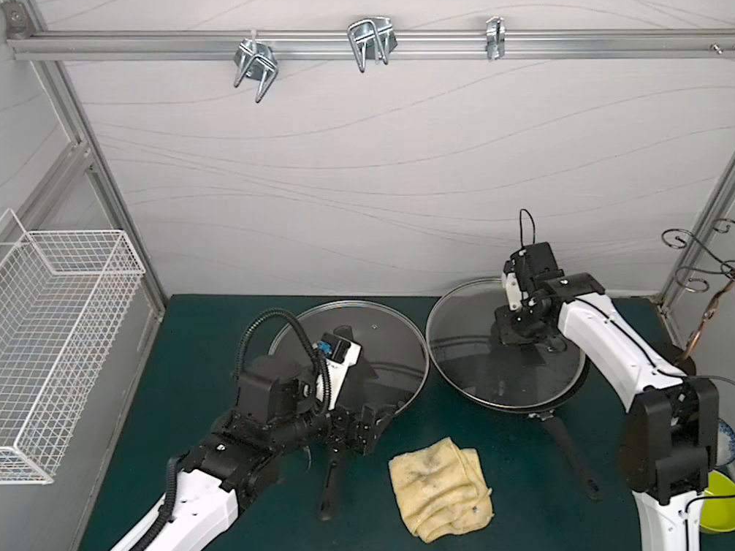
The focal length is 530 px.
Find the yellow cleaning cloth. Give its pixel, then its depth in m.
(441, 489), 0.922 m
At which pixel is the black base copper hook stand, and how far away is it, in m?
(732, 267), 0.845 m
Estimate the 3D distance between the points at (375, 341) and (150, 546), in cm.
63.0
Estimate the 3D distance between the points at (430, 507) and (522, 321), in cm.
34.3
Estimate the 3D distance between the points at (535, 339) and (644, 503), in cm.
35.5
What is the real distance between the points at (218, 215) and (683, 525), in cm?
95.5
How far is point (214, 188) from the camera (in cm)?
104.4
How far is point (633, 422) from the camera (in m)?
0.588
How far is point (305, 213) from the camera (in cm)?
108.8
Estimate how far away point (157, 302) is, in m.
1.234
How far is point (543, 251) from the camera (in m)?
0.805
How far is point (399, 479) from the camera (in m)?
0.936
